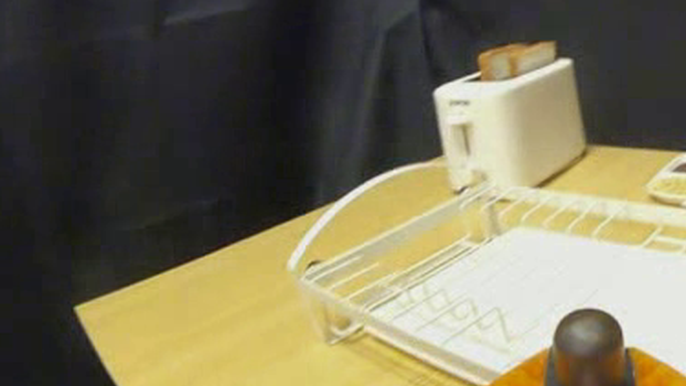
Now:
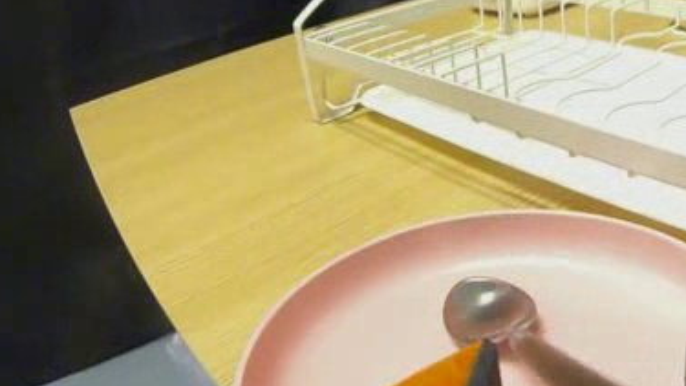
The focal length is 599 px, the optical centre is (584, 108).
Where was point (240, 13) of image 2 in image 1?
[221, 191]
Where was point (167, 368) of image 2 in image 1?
out of view
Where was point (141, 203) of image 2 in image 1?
out of view
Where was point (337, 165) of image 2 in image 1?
out of view
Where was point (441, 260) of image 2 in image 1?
out of view
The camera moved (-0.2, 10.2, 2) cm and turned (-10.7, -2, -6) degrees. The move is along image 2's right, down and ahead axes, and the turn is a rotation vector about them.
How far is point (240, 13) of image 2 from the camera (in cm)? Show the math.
In image 1: (221, 191)
Lens distortion: too large to triangulate
Depth by eye: about 91.4 cm
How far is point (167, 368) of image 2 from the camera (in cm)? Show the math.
In image 1: out of view, so can't triangulate
Depth by eye: about 94.2 cm
